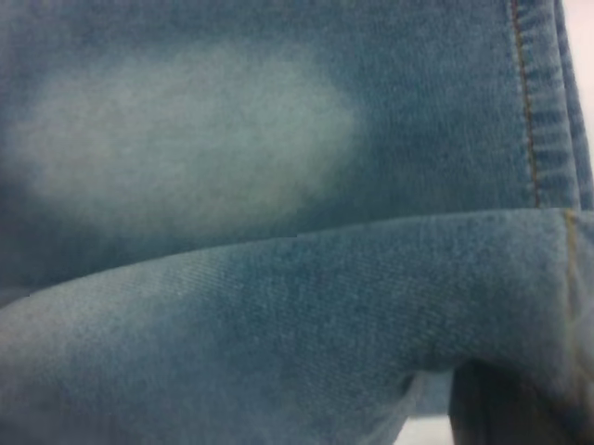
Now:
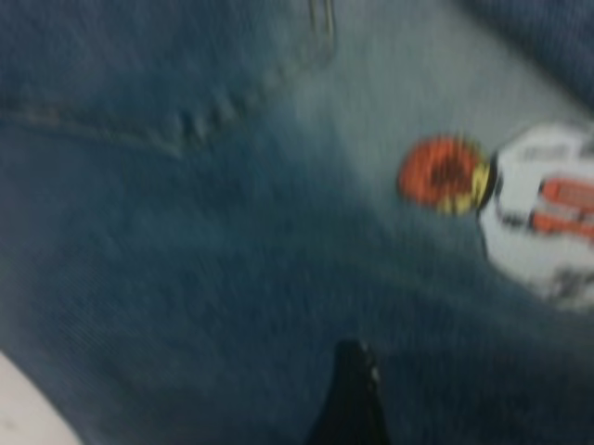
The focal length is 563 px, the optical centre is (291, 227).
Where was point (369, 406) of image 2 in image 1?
on the gripper
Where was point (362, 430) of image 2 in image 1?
on the gripper
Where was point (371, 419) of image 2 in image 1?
on the gripper
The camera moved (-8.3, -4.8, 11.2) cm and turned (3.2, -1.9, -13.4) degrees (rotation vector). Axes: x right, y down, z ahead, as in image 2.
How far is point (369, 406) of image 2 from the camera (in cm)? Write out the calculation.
In image 1: it moves with the camera, so can't triangulate
Estimated depth ≈ 9.5 cm
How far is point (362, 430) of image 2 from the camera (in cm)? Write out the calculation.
In image 1: it moves with the camera, so can't triangulate
Estimated depth ≈ 8.7 cm
